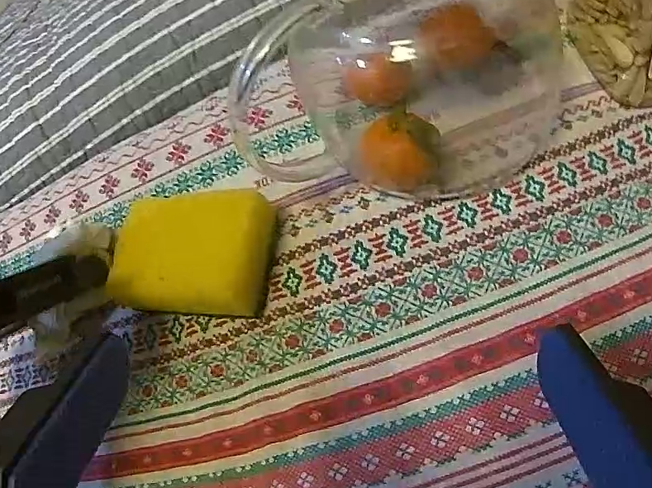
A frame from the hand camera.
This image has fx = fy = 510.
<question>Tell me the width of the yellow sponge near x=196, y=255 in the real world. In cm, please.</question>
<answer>I'd say 6.3cm.</answer>
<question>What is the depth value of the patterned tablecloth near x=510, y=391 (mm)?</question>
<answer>Roughly 186mm.</answer>
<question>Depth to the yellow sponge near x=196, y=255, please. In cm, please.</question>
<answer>The yellow sponge near x=196, y=255 sits about 24.0cm away.</answer>
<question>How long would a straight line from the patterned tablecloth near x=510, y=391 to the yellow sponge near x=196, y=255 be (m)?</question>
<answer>I get 0.156m.</answer>
